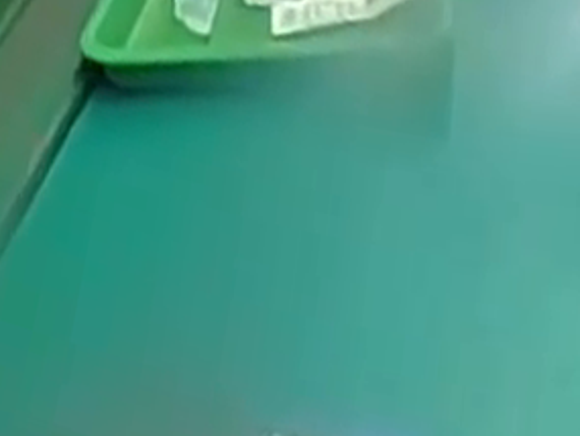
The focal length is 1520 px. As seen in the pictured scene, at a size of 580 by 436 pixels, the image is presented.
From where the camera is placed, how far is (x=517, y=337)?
2.596ft

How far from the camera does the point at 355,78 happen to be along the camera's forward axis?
0.676 meters

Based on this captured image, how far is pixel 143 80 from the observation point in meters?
0.676

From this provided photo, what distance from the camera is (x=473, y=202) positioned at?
74.1 centimetres

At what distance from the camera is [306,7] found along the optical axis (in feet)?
2.391

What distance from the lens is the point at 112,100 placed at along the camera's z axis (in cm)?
68.4

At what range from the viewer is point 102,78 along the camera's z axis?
2.224ft

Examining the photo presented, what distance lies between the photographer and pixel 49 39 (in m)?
0.781

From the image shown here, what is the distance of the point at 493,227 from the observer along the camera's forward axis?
29.60 inches
